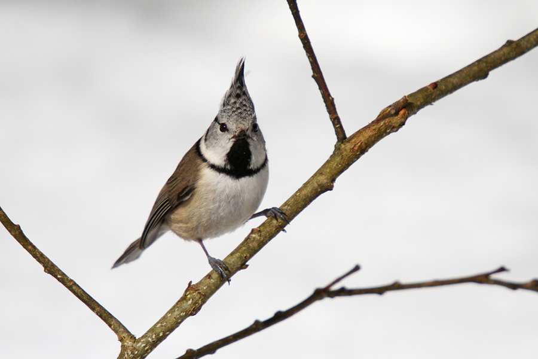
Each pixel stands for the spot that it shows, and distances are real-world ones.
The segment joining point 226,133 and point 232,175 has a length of 2 cm.
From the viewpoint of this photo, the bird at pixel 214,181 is 31 cm away.
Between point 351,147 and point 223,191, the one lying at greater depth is point 223,191.
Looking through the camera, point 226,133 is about 31 cm away.
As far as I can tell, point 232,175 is 31 cm from the camera.
